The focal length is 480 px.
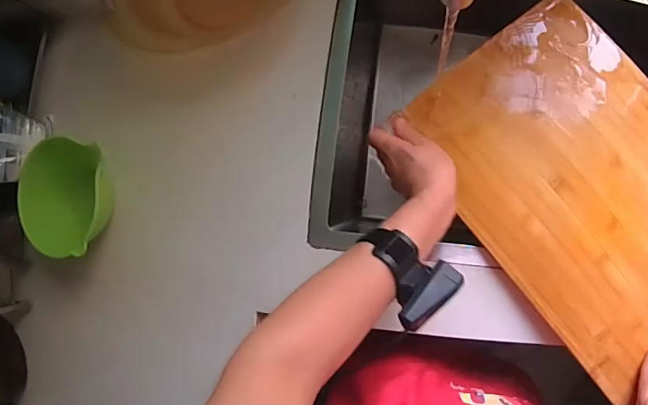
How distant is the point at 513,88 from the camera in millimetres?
536

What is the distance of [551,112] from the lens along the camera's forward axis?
0.519 m

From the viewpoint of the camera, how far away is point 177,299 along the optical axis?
606 millimetres

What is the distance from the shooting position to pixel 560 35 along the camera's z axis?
1.732ft

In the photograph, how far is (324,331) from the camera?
0.377m

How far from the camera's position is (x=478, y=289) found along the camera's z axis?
0.528 metres

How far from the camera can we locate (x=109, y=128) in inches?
24.77

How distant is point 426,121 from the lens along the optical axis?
56.2 cm

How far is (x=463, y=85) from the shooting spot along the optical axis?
21.90 inches
